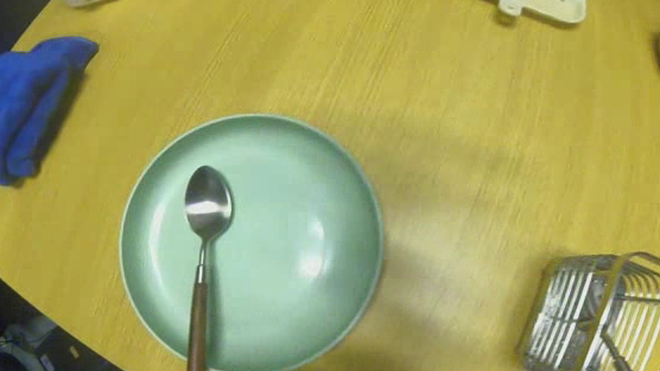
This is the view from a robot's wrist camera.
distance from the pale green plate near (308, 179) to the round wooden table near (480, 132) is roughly 14.7 cm
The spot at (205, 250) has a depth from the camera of 28.9 cm.
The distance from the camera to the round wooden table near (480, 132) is 30.2 cm.
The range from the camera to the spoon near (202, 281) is 27.4 cm.
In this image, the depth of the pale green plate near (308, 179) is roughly 29.9 cm.
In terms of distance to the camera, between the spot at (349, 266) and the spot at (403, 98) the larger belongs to the spot at (403, 98).
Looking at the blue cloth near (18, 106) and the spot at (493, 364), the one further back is the blue cloth near (18, 106).
